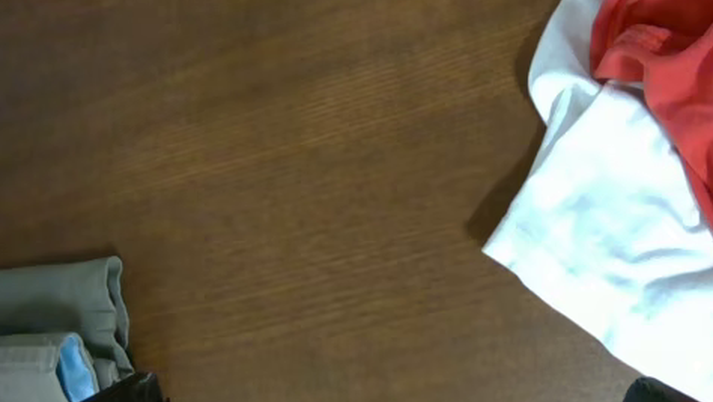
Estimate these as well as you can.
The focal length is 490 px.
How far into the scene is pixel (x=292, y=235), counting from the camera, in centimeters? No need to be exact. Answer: About 27 cm.
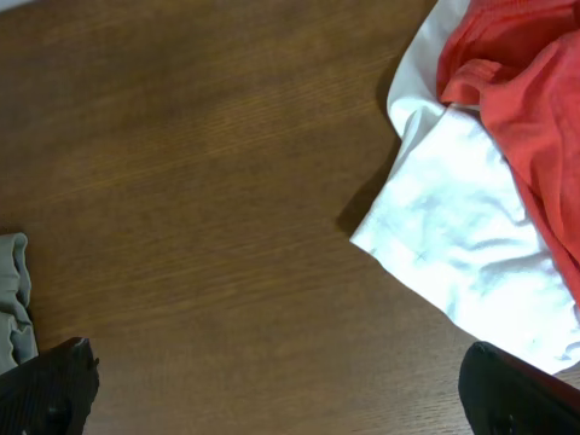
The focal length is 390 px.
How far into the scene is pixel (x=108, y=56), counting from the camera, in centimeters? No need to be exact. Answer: About 28 cm.
